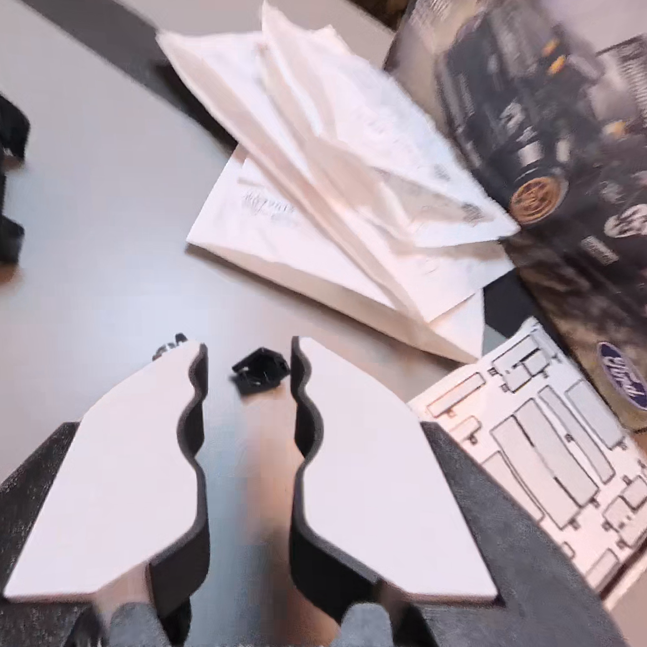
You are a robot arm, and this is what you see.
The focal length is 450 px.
How far off is the surface at [377, 199] from whoever took this picture (inches)? Return JSON.
Answer: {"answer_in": 8.3}
Depth to the surface at [308, 535], please. (in inches) Return JSON.
Answer: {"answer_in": 2.7}
distance the surface at [401, 444] and the surface at [116, 432]
(in inches) Return JSON.
Answer: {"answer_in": 2.3}
Of the two, the surface at [116, 432] and the surface at [57, 174], which is closest to the camera? Return JSON.
Answer: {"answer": "surface at [116, 432]"}
Is the surface at [55, 171] less than 10 inches from the camera? Return JSON.
Answer: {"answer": true}
how far the surface at [375, 190] from the surface at [55, 171]
(in inches) Return JSON.
Answer: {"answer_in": 5.5}
